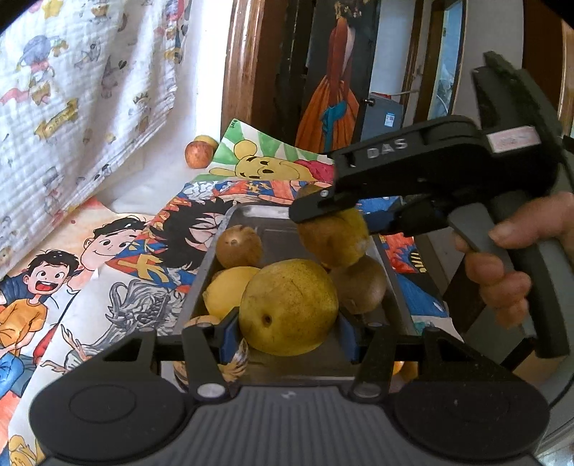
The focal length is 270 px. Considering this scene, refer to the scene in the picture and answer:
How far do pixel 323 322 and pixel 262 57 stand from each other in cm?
65.7

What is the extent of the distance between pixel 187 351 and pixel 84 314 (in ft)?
0.609

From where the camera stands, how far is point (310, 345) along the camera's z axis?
12.3 centimetres

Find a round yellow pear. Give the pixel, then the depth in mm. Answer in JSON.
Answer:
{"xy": [289, 307], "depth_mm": 117}

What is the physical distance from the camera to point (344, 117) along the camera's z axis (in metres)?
1.173

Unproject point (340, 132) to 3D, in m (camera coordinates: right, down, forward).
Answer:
(0.255, -0.577, 1.215)

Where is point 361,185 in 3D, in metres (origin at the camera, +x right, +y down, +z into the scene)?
(0.041, -0.036, 0.144)

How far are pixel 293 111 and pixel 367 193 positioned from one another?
31.59 inches

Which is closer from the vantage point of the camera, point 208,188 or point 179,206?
point 179,206

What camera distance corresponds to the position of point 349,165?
0.446 ft

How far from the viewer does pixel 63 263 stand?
0.792 feet

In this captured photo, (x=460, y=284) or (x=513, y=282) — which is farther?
(x=460, y=284)

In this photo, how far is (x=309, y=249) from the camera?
0.203 meters

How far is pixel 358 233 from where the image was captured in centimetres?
19.0

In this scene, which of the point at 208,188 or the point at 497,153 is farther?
the point at 208,188

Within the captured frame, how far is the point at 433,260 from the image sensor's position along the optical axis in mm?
1339

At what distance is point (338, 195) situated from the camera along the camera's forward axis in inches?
6.37

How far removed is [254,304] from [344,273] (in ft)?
0.426
